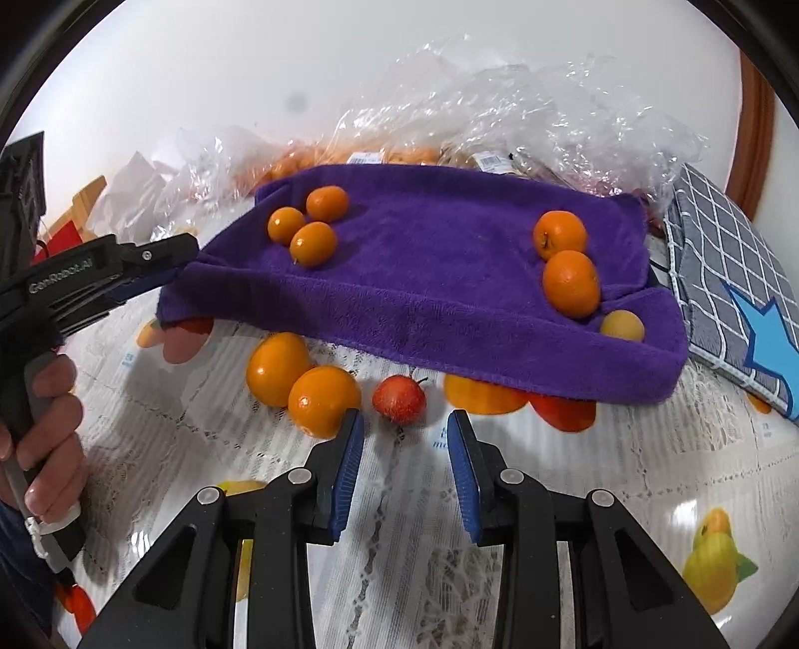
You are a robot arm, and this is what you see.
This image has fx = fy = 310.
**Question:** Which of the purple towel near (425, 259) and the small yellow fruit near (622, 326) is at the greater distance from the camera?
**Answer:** The purple towel

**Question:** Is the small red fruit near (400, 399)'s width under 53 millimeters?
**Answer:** Yep

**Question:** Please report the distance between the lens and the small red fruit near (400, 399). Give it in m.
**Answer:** Around 0.127 meters

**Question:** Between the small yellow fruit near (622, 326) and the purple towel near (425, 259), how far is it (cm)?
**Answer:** Around 14.0 centimeters

